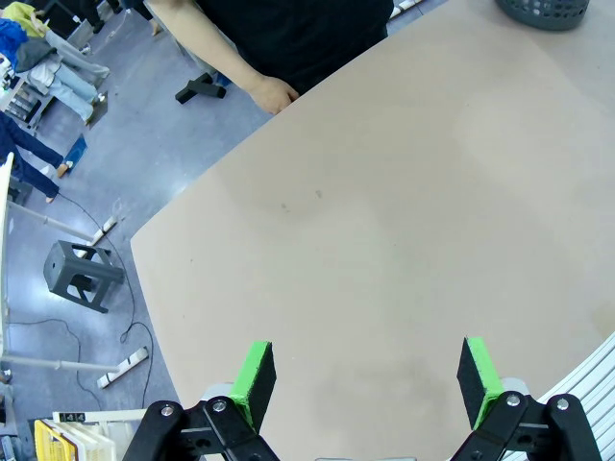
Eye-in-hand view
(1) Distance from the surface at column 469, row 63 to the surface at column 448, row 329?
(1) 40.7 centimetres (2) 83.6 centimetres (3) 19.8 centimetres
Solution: 1
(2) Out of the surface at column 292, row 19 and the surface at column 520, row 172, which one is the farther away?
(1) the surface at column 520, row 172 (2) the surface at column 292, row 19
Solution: 2
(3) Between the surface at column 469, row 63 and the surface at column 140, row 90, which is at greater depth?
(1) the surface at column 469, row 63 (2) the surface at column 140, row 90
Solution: 2
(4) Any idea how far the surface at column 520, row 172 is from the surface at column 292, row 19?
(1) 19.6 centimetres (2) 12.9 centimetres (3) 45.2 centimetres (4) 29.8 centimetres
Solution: 3
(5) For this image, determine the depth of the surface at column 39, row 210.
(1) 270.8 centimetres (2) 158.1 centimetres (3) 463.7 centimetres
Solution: 1
